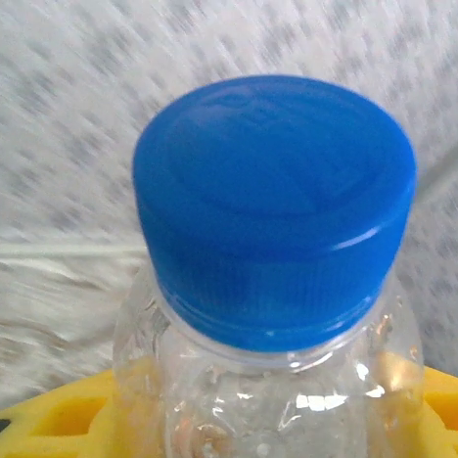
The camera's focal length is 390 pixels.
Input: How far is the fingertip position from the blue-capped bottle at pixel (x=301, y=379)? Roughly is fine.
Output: I'd put it at 1 cm.
